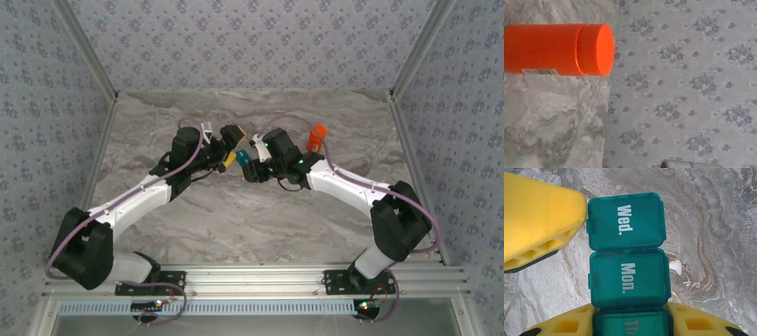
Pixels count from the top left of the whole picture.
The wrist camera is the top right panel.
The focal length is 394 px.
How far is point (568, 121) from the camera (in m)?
0.569
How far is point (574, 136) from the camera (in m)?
0.590
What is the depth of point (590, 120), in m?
0.649
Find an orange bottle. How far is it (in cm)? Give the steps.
Position in the image: (555, 49)
Edge pixels: (556, 24), (556, 73)
Span in the image = 73 - 24 = 49 px
Real span ≈ 4.8 cm
Distance = focal length · real span / span in the image = 394 · 4.8 / 49 = 38.6 cm
